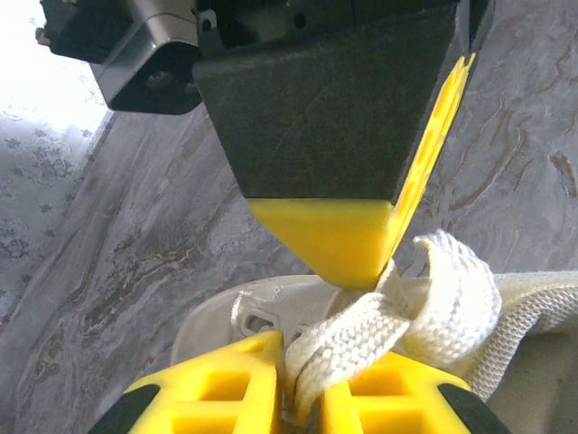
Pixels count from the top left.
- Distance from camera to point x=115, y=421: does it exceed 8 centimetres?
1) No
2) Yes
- 1) No
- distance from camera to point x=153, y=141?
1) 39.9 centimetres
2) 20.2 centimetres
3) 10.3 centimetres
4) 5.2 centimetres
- 1) 39.9 centimetres
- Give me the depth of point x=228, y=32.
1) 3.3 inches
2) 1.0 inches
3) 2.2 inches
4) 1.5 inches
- 1) 3.3 inches
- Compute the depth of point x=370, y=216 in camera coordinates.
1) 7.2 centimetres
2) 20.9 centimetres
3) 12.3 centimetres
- 1) 7.2 centimetres
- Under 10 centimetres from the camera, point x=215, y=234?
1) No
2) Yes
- 1) No
